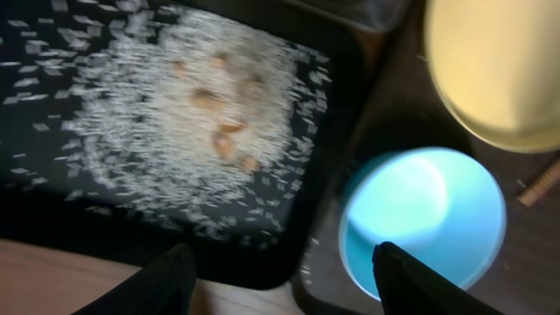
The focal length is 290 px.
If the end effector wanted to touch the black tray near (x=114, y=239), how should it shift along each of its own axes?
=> The gripper should go 124mm to the left, 74mm down and 90mm forward.
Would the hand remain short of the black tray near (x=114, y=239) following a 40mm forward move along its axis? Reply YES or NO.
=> YES
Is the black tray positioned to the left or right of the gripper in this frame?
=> From what I can see, left.
